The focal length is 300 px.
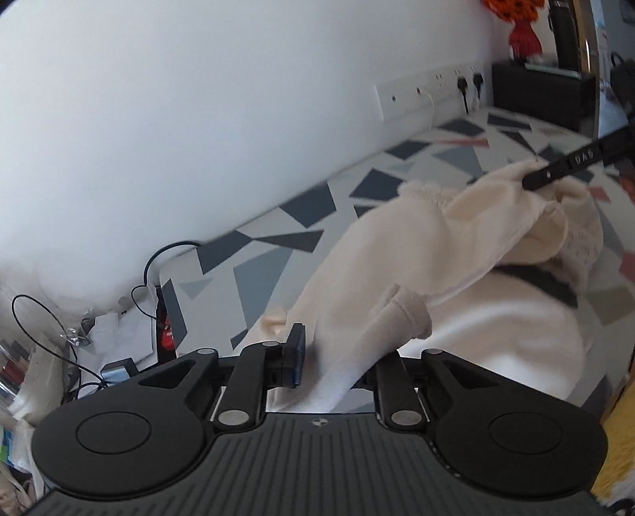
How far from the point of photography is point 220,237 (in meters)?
0.564

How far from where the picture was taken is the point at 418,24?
1.693 feet

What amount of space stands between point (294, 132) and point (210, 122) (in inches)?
6.51

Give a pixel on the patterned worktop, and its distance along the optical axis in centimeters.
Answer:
(278,254), 47.4 centimeters

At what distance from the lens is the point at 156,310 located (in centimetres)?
47.5

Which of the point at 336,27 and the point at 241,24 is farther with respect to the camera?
the point at 336,27

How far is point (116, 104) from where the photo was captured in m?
0.356

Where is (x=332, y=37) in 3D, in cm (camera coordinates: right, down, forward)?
(2.6, -44.3, 46.6)

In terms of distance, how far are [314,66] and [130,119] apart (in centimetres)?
35.4

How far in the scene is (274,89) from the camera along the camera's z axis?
0.478 metres

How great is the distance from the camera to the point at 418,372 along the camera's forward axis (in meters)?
0.087

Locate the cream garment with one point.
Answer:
(468, 254)

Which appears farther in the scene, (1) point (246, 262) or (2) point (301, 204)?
(2) point (301, 204)

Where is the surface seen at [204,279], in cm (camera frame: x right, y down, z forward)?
(-19.8, 3.3, 48.6)

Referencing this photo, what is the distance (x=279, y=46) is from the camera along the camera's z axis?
0.436 meters

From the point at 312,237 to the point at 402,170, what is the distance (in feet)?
0.790

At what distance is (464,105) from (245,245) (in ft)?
2.327

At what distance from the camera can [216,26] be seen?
14.43 inches

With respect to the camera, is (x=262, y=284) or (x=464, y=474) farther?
(x=262, y=284)
